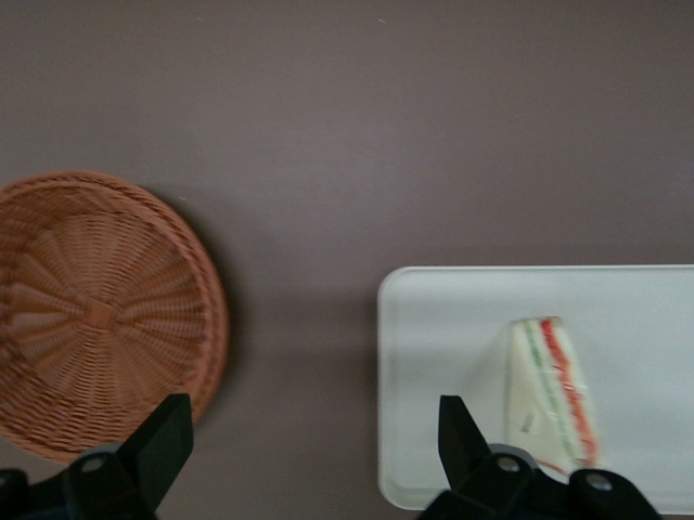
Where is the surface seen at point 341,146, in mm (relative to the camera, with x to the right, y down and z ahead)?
(-9, -122, 430)

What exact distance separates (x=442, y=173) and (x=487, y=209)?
0.06m

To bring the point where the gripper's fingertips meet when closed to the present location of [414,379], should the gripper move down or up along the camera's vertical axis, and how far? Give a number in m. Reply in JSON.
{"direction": "down", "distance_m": 0.069}

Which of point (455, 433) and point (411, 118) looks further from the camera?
point (411, 118)

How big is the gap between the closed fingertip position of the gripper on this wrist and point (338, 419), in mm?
315

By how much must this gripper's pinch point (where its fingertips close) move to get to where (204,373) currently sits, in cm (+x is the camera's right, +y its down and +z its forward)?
(-12.7, 5.1, 23.8)

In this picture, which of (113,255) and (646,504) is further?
(113,255)

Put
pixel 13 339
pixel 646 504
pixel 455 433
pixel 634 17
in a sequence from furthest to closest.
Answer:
pixel 13 339
pixel 634 17
pixel 455 433
pixel 646 504

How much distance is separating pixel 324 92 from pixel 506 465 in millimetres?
400

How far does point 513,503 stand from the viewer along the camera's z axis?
9.0cm

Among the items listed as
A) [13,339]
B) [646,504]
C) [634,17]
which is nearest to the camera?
[646,504]

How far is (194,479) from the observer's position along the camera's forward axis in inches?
18.54

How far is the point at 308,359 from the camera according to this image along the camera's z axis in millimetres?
452

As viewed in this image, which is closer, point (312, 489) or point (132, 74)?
point (132, 74)

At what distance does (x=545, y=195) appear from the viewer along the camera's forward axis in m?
0.42

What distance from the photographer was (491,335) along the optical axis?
438mm

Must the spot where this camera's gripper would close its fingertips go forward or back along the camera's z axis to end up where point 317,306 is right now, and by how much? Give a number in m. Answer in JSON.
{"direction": "forward", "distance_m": 0.283}

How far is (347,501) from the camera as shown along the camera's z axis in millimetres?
465

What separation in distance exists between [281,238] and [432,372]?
21.2 centimetres

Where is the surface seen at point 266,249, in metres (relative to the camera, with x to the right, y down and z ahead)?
(-0.088, -0.017, 0.443)

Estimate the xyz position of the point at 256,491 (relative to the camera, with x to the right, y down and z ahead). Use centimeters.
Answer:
(-10.5, 25.3, 46.9)

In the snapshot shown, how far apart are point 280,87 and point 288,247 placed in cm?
16.4

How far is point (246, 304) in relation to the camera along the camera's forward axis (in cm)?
44.9

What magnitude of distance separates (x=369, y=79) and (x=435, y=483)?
1.419ft

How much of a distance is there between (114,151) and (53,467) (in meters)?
0.36

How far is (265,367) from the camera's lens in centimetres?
45.5

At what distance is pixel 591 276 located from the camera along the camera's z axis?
0.43 meters
